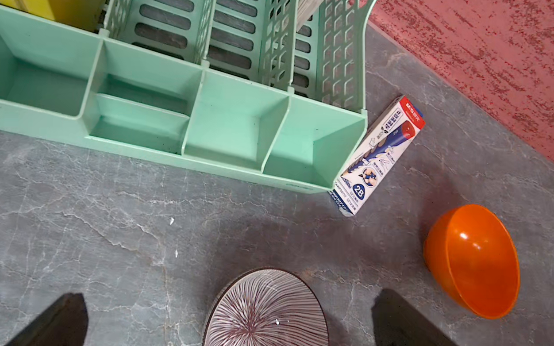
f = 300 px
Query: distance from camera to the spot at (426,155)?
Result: 46.1 cm
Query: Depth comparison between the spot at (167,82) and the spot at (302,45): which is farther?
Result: the spot at (302,45)
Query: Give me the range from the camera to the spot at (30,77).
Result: 23.5 cm
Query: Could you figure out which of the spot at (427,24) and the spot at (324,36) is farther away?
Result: the spot at (427,24)
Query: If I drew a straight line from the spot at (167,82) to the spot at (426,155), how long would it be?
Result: 37.3 cm
